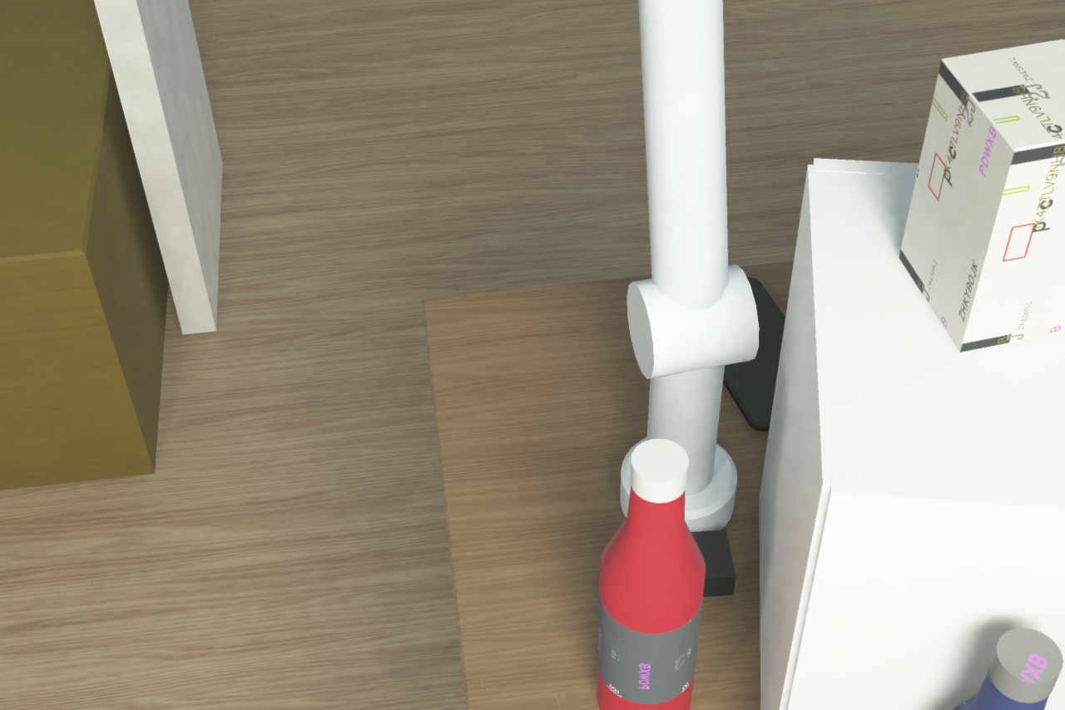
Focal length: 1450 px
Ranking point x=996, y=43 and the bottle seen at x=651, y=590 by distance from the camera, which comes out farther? point x=996, y=43
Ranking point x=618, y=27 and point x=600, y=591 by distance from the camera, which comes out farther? point x=618, y=27
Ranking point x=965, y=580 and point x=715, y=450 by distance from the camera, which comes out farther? point x=715, y=450
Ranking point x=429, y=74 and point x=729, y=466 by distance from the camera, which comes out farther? point x=429, y=74
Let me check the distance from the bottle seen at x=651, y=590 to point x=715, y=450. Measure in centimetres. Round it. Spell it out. twenty-four centimetres
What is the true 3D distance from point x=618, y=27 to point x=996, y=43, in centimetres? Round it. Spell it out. sixty-eight centimetres
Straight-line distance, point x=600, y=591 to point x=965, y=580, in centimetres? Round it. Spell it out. twenty-two centimetres
